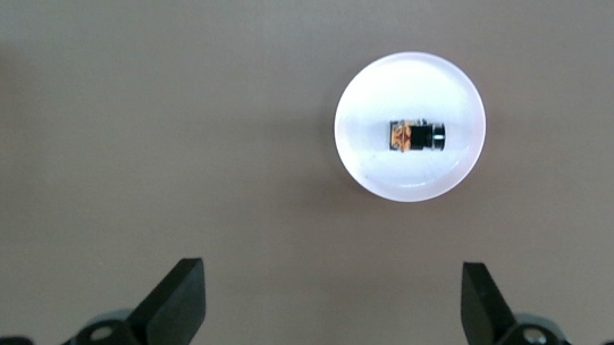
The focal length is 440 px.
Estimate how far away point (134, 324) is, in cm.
11.4
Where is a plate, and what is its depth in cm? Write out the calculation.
Position in the image: (404, 85)
Edge pixels: (334, 127), (485, 127)
Size in pixels = 485 - 334 = 151 px
Real size ≈ 18.7 cm
Depth = focal length × real size / size in pixels = 440 × 18.7 / 151 = 54.5 cm
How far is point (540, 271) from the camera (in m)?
0.594
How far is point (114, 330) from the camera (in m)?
0.109
